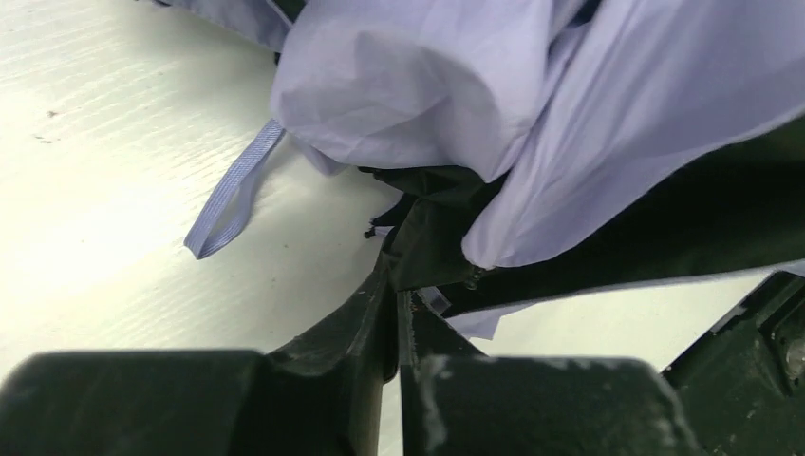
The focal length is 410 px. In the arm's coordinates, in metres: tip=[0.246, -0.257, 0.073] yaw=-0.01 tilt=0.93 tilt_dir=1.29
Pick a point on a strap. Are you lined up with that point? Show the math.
Strap: pixel (205, 241)
Going straight down, the gripper lands at: (356, 263)
Error right in the image ≈ -0.070 m
Error up in the image ≈ 0.012 m
Image right, in the arm's axes = (cos(yaw), sin(yaw)) = (cos(-0.01), sin(-0.01)) = (1.000, -0.010)
Image up, in the arm's axes = (-sin(yaw), cos(yaw)) = (0.010, 1.000)
Move = error right × image right + error up × image up = -0.070 × (1.000, -0.010) + 0.012 × (0.010, 1.000) = (-0.070, 0.013) m
New position = tip + move = (0.246, -0.257) + (-0.070, 0.013) = (0.176, -0.244) m
Distance to move = √((-0.070)² + 0.013²) = 0.071 m
Lined up (within 0.02 m)? 0.071 ≥ 0.02, so no
